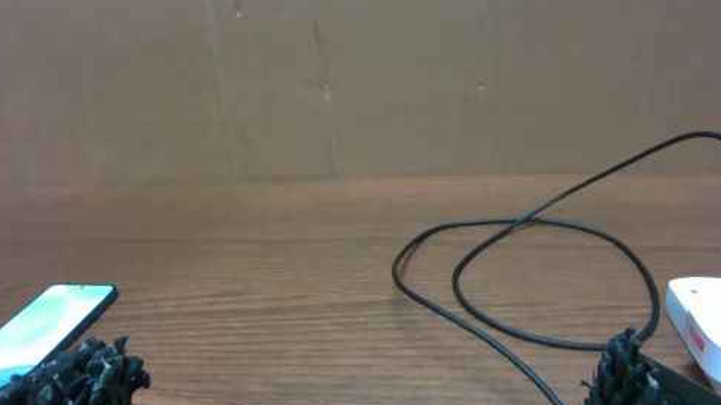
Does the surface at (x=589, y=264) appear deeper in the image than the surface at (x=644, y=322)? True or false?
True
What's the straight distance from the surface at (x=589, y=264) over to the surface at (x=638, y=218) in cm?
10.6 cm
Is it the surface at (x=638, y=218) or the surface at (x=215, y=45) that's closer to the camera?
The surface at (x=638, y=218)
